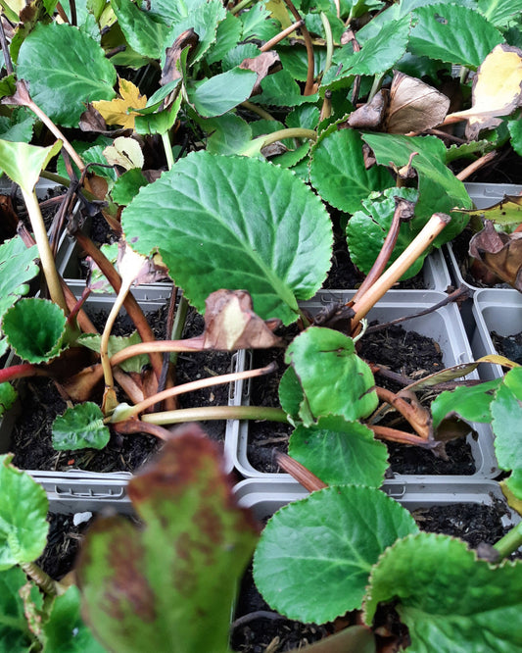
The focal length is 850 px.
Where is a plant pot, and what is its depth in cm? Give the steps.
Location: (424, 326)
Opposite edges: (228, 429), (471, 353)
Span in pixels = √((471 - 228)² + (429 - 353)²) = 255 px
Physical span ≈ 13.2 cm
Distance from the camera = focal length · physical span / span in pixels = 850 · 13.2 / 255 = 44.0 cm
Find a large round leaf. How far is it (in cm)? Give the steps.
Location: (235, 231)
Opposite edges: (135, 198), (329, 263)
Span in pixels = √((329 - 135)² + (263 - 198)²) = 205 px
Physical span ≈ 8.9 cm
Distance from the camera = focal length · physical span / span in pixels = 850 · 8.9 / 205 = 36.9 cm
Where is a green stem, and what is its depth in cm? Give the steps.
Location: (217, 414)
Opposite edges: (141, 418), (284, 412)
Span in pixels = √((284 - 141)² + (418 - 412)²) = 143 px
Physical span ≈ 6.2 cm
Distance from the camera = focal length · physical span / span in pixels = 850 · 6.2 / 143 = 36.9 cm
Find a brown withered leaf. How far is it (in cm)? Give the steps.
Location: (236, 323)
Opposite edges: (205, 309), (280, 343)
Span in pixels = √((280 - 205)² + (343 - 309)²) = 82 px
Physical span ≈ 3.0 cm
Distance from the camera = focal length · physical span / span in pixels = 850 · 3.0 / 82 = 31.1 cm
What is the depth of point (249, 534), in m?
0.204
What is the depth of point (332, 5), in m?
0.554
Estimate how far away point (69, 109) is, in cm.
47.2
